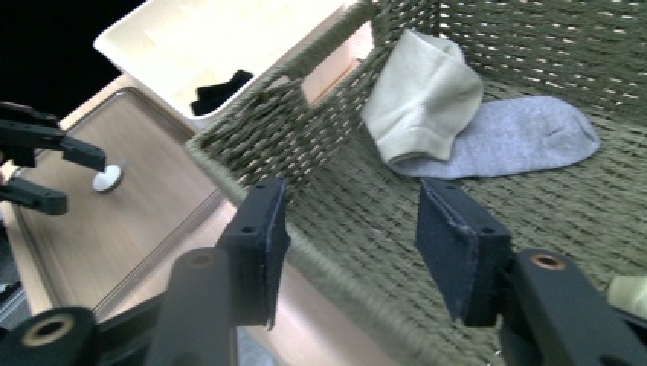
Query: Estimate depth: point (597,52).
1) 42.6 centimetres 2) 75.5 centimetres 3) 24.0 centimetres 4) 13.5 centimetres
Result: 3
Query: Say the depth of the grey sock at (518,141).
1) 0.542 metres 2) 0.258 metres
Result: 2
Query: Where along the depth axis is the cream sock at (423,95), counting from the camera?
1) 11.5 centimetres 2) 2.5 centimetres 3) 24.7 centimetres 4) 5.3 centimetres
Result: 3
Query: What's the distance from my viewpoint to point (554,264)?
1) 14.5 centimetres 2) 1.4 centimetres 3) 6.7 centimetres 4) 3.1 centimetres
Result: 3
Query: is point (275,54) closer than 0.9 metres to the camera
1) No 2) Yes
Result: 2
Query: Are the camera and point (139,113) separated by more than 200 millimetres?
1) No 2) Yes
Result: 2
